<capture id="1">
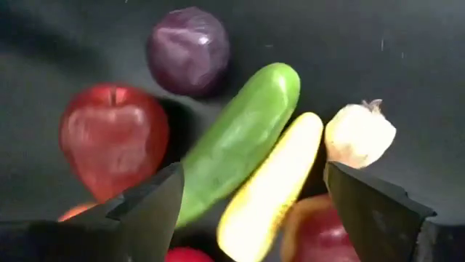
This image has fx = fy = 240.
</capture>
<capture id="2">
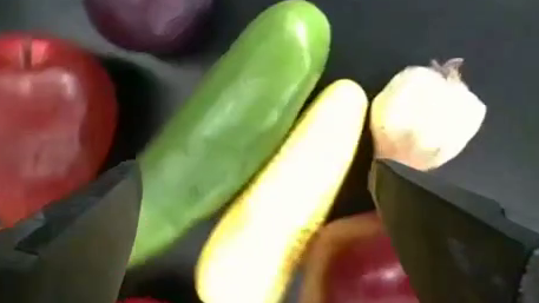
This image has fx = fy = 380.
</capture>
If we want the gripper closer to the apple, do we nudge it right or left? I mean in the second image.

left

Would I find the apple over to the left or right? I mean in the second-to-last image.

left

